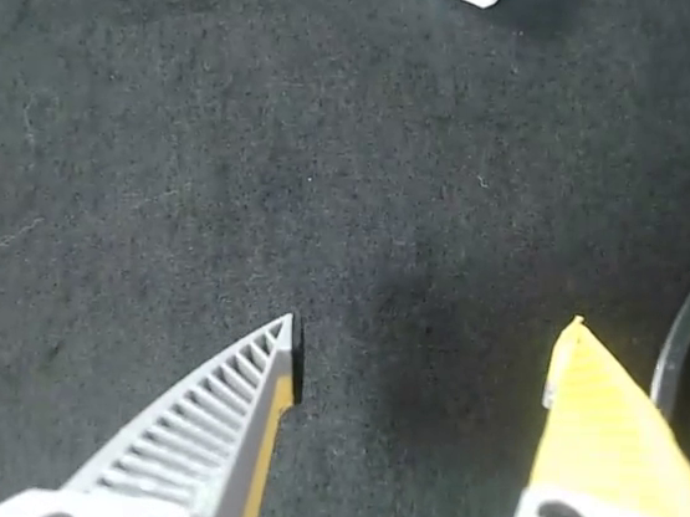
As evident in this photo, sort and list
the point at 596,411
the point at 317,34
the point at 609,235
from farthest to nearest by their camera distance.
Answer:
the point at 317,34 > the point at 609,235 > the point at 596,411

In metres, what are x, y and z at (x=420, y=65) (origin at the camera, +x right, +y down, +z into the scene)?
(0.021, -0.053, 0.155)

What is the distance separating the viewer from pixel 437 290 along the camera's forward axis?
0.483 ft

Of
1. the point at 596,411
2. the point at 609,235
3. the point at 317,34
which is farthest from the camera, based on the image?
the point at 317,34

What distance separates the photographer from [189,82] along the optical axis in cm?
16.9

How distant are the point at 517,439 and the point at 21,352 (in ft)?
0.47

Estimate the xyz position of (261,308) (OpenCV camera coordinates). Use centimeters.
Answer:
(-2.3, 1.4, 15.6)

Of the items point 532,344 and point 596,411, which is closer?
point 596,411

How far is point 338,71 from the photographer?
16.0cm

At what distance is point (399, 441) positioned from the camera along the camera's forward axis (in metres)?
0.14

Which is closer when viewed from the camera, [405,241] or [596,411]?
[596,411]

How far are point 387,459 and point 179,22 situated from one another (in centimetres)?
14.1

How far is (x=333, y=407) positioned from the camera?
0.15m

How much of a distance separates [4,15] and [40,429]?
13.6cm

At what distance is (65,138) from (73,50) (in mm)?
29

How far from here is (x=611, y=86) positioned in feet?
0.48

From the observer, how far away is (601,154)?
0.14 meters

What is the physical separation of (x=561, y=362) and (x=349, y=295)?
56mm

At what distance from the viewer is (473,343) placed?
5.67 inches

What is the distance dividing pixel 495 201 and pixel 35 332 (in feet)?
0.46

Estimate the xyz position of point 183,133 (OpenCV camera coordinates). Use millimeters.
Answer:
(-48, -37, 167)

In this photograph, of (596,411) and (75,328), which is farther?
(75,328)

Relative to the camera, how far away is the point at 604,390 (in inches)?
4.15
